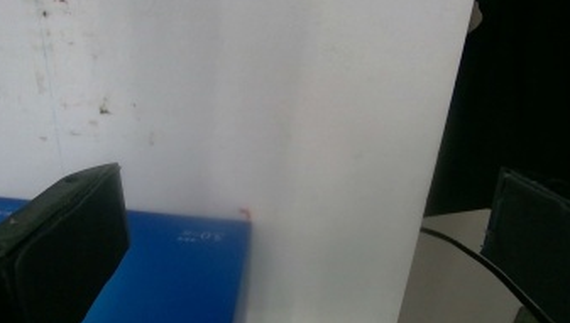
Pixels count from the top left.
Depth estimate for the surface at <176, 281>, please. (Unit: cm)
Answer: 23.2 cm
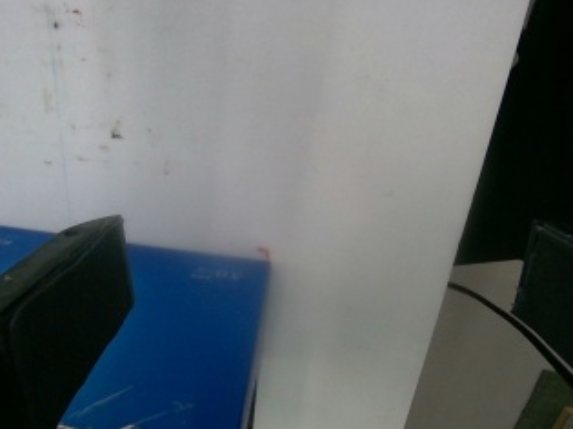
Depth estimate for the surface at <64, 362>, please. (Unit: cm)
Answer: 6.8 cm
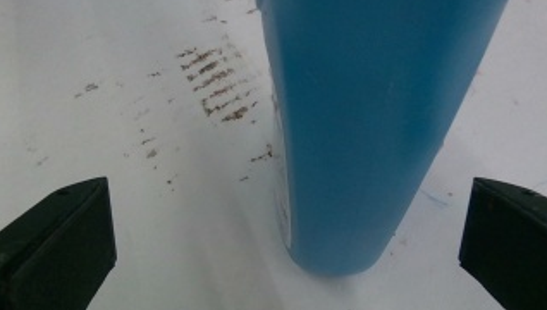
Depth estimate for the surface at <2, 86>, please. (Unit: cm)
Answer: 25.1 cm
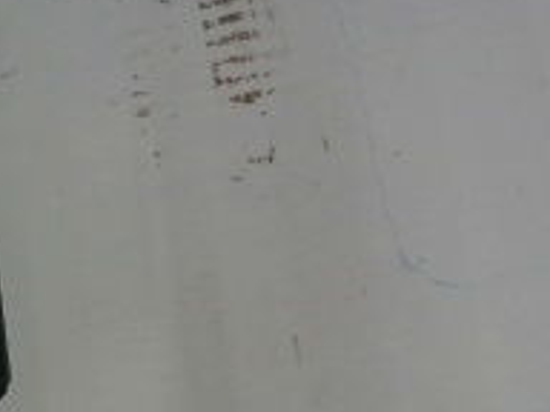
Depth estimate for the surface at <107, 296>, please. (Unit: cm)
Answer: 28.9 cm
